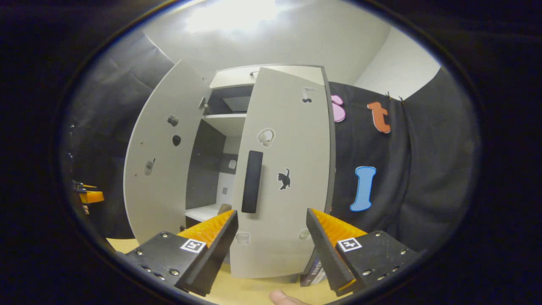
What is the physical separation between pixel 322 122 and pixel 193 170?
522mm

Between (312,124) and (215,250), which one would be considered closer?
(215,250)

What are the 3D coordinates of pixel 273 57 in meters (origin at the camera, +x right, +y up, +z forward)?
(0.026, 1.519, 1.384)

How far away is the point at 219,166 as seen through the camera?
711 mm

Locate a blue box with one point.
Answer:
(315, 275)

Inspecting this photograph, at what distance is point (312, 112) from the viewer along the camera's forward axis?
1.235 ft

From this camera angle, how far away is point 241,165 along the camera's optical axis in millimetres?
292

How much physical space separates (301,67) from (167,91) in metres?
0.570

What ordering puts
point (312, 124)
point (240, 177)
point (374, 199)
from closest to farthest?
point (240, 177), point (312, 124), point (374, 199)

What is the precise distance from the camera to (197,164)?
51.9 cm

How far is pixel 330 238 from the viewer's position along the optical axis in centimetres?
7.9

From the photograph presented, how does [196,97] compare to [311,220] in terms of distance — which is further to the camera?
[196,97]

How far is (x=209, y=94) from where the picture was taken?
49.9 cm

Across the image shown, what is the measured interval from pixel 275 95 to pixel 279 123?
0.100 metres

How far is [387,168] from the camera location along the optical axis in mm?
642

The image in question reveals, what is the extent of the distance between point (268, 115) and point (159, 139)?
335mm

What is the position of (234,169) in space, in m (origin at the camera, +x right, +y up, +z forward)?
(-0.200, -0.082, 0.712)

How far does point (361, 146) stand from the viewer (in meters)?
0.699
